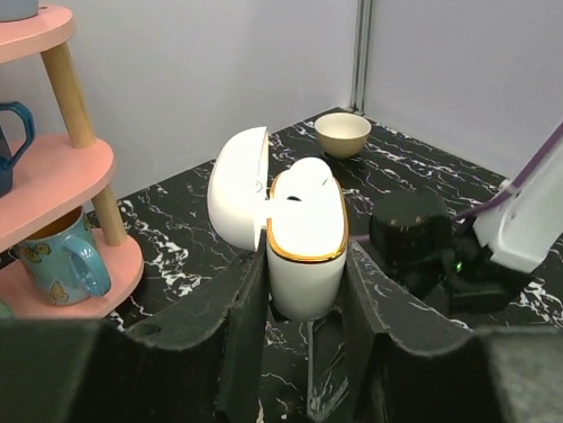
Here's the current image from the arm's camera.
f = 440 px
[request] What distance is the spot at x=250, y=182 from the camera at?
1: 2.2 in
2: 9.3 in
3: 4.5 in
4: 1.1 in
[reply] 3
[request] How far off is the spot at x=250, y=182 from the spot at x=106, y=230?
1: 5.0 in
2: 23.3 in
3: 10.8 in
[reply] 2
[request] Estimate, in the real 3D scene, the distance from the spot at x=262, y=250 to the spot at x=107, y=217.
1: 10.7 in
2: 46.3 in
3: 22.3 in
[reply] 3
[request] Tell me how far into the scene the spot at x=106, y=230 sits, measured from the camera.
1: 96.5 in
2: 187.0 in
3: 49.8 in
4: 25.7 in
[reply] 4
[request] What depth would a depth sensor at the camera report for the spot at x=429, y=179?
1: 66.9 in
2: 278.5 in
3: 136.5 in
4: 32.8 in
[reply] 4
[request] Please compute the straight-line distance between the spot at x=429, y=179 and the spot at x=425, y=38.
1: 6.3 in
2: 12.6 in
3: 1.6 in
4: 3.1 in
[reply] 2
[request] Is the camera more than 20 in away from the spot at x=107, y=217?
1: No
2: Yes
[reply] 2
[request] closest to cam between the spot at x=315, y=339 and the spot at x=425, y=38?
1: the spot at x=315, y=339
2: the spot at x=425, y=38
[reply] 1
